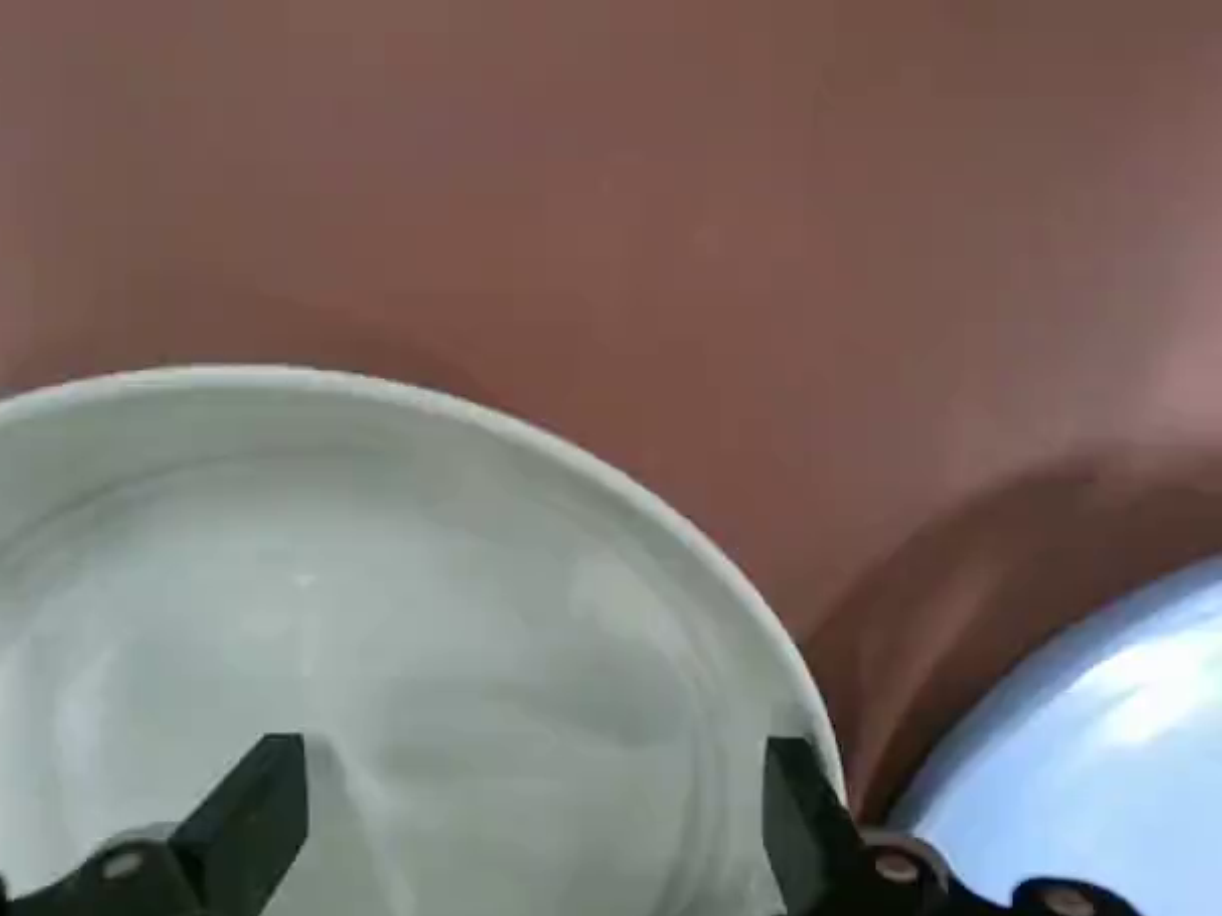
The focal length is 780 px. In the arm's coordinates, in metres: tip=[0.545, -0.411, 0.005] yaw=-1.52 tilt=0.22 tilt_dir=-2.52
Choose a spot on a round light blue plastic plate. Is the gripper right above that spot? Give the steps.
Round light blue plastic plate: pixel (1102, 745)
Going straight down, the gripper lands at: (540, 747)
Error right in the picture ≈ 0.120 m
Error up in the picture ≈ -0.007 m
Picture right, in the arm's axes = (cos(yaw), sin(yaw)) = (cos(-1.52), sin(-1.52)) = (0.051, -0.999)
Picture up, in the arm's axes = (-sin(yaw), cos(yaw)) = (0.999, 0.051)
Move = error right × picture right + error up × picture up = 0.120 × (0.051, -0.999) + (-0.007) × (0.999, 0.051) = (-0.001, -0.120) m
Target = tip + move = (0.545, -0.411) + (-0.001, -0.120) = (0.544, -0.531) m
Length of the move = √((-0.001)² + (-0.120)²) = 0.120 m
Lined up (within 0.02 m)? 0.120 ≥ 0.02, so no
